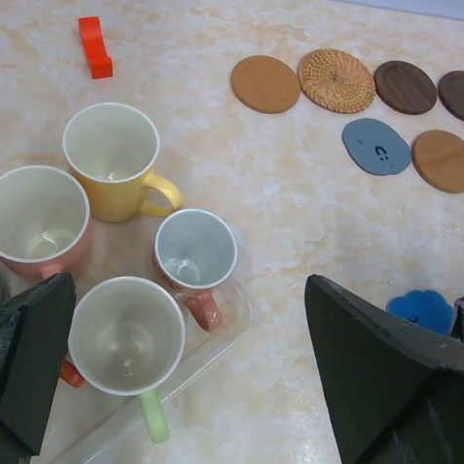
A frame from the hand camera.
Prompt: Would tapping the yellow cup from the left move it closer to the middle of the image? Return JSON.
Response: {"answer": "yes"}

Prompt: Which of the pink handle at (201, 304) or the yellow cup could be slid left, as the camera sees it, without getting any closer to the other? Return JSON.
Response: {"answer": "the yellow cup"}

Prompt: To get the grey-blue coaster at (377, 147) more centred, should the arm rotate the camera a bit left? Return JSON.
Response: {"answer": "no"}

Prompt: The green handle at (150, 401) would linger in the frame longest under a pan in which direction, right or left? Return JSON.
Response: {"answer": "left"}

